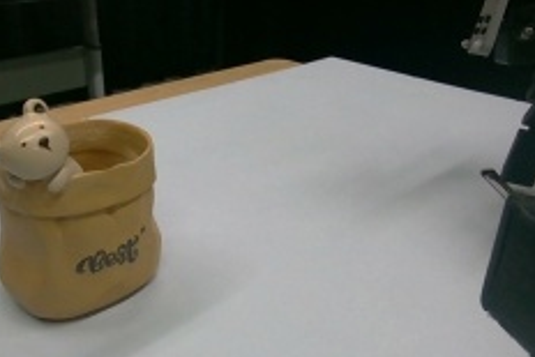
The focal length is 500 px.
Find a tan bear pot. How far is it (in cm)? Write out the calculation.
Position in the image: (74, 219)
Edges: (1, 218), (154, 192)
Size in the image = √((154 − 1)² + (218 − 192)²) = 155 px
Physical size ≈ 7.2 cm
Distance = focal length × physical size / size in the image = 500 × 7.2 / 155 = 23.2 cm
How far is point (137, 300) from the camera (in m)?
0.265
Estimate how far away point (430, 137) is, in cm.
47.4
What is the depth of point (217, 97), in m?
0.562
